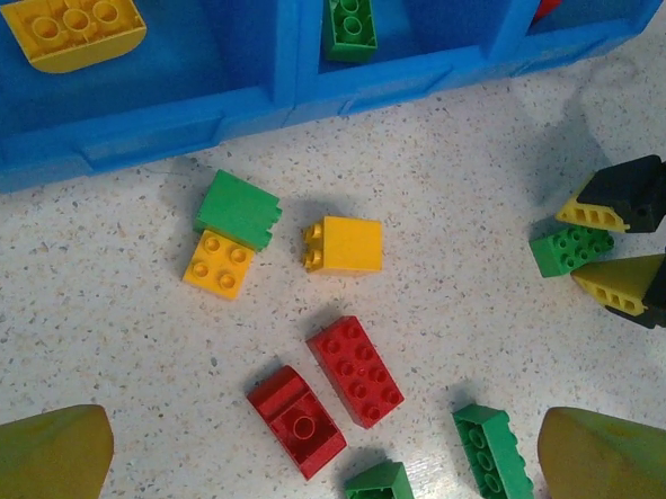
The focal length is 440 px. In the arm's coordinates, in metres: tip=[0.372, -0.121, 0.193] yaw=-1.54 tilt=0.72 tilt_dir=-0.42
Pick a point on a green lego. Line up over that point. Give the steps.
Green lego: pixel (238, 211)
Where the gripper would land: (216, 373)
Offset right in the picture ≈ 0.004 m
Offset up in the picture ≈ 0.090 m
Picture right, in the arm's axes = (cos(yaw), sin(yaw)) = (cos(-1.54), sin(-1.54)) = (0.031, -1.000)
Picture up, in the arm's axes = (-sin(yaw), cos(yaw)) = (1.000, 0.031)
Move = offset right × picture right + offset up × picture up = 0.004 × (0.031, -1.000) + 0.090 × (1.000, 0.031) = (0.090, -0.001) m
New position = tip + move = (0.372, -0.121) + (0.090, -0.001) = (0.462, -0.122) m
Distance to move = √(0.090² + (-0.001)²) = 0.090 m
Lined up before moving (within 0.02 m)? 0.090 ≥ 0.02, so no
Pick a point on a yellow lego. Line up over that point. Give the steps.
Yellow lego: pixel (218, 269)
Where the gripper would land: (216, 373)
Offset right in the picture ≈ -0.004 m
Offset up in the picture ≈ 0.058 m
Picture right, in the arm's axes = (cos(yaw), sin(yaw)) = (cos(-1.54), sin(-1.54)) = (0.031, -1.000)
Picture up, in the arm's axes = (-sin(yaw), cos(yaw)) = (1.000, 0.031)
Move = offset right × picture right + offset up × picture up = -0.004 × (0.031, -1.000) + 0.058 × (1.000, 0.031) = (0.058, 0.006) m
New position = tip + move = (0.372, -0.121) + (0.058, 0.006) = (0.430, -0.115) m
Distance to move = √(0.058² + 0.006²) = 0.058 m
Lined up before moving (within 0.02 m)? 0.058 ≥ 0.02, so no
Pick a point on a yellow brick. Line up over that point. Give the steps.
Yellow brick: pixel (343, 244)
Where the gripper would land: (216, 373)
Offset right in the picture ≈ 0.067 m
Offset up in the picture ≈ 0.076 m
Picture right, in the arm's axes = (cos(yaw), sin(yaw)) = (cos(-1.54), sin(-1.54)) = (0.031, -1.000)
Picture up, in the arm's axes = (-sin(yaw), cos(yaw)) = (1.000, 0.031)
Move = offset right × picture right + offset up × picture up = 0.067 × (0.031, -1.000) + 0.076 × (1.000, 0.031) = (0.078, -0.065) m
New position = tip + move = (0.372, -0.121) + (0.078, -0.065) = (0.450, -0.186) m
Distance to move = √(0.078² + (-0.065)²) = 0.102 m
Lined up before moving (within 0.02 m)? 0.102 ≥ 0.02, so no
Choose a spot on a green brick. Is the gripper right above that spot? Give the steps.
Green brick: pixel (576, 247)
Where the gripper would land: (216, 373)
Offset right in the picture ≈ 0.270 m
Offset up in the picture ≈ 0.092 m
Picture right, in the arm's axes = (cos(yaw), sin(yaw)) = (cos(-1.54), sin(-1.54)) = (0.031, -1.000)
Picture up, in the arm's axes = (-sin(yaw), cos(yaw)) = (1.000, 0.031)
Move = offset right × picture right + offset up × picture up = 0.270 × (0.031, -1.000) + 0.092 × (1.000, 0.031) = (0.100, -0.267) m
New position = tip + move = (0.372, -0.121) + (0.100, -0.267) = (0.472, -0.388) m
Distance to move = √(0.100² + (-0.267)²) = 0.285 m
Lined up (within 0.02 m)? 0.285 ≥ 0.02, so no
